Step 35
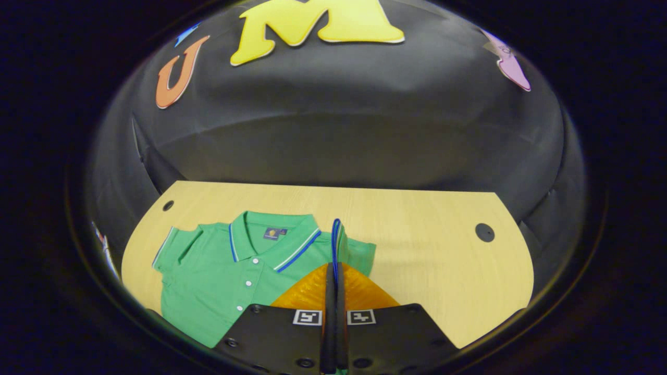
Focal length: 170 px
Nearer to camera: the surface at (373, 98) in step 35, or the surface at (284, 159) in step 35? The surface at (373, 98) in step 35
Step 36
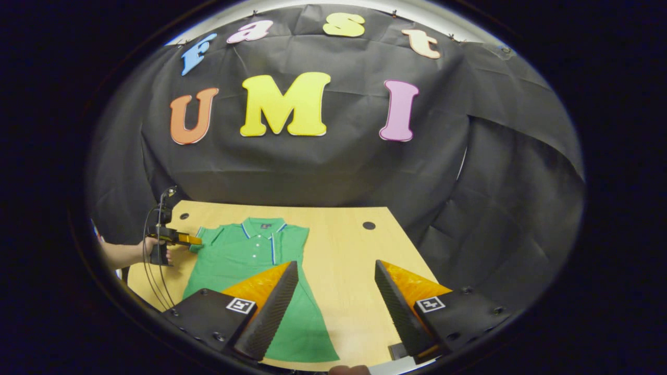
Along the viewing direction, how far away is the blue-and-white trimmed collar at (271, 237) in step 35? Roughly 266 mm
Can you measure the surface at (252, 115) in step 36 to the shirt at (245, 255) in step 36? Roughly 588 mm
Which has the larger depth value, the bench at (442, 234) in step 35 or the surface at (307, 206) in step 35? The surface at (307, 206) in step 35
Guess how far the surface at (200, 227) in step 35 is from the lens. Roughly 273 mm
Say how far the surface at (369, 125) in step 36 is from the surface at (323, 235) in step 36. Roughly 507 mm
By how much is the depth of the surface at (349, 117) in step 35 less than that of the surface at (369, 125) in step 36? 331 mm
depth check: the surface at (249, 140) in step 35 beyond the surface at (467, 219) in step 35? Yes
